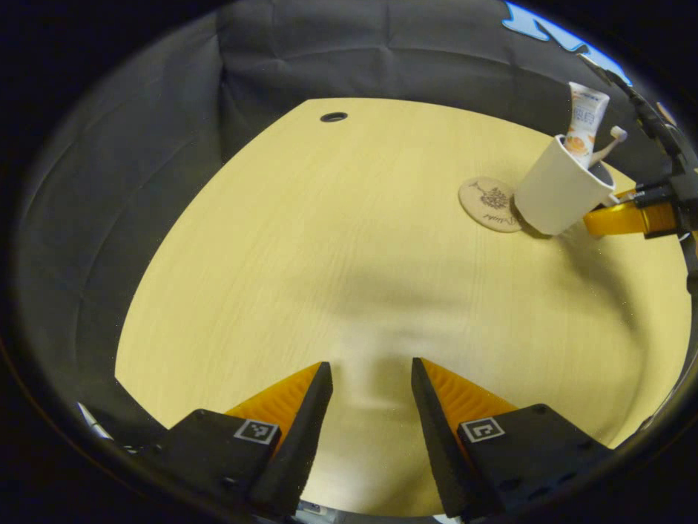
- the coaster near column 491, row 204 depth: 25 cm.
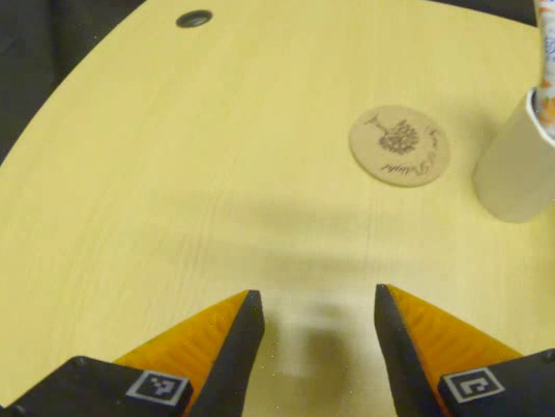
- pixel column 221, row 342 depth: 11 cm.
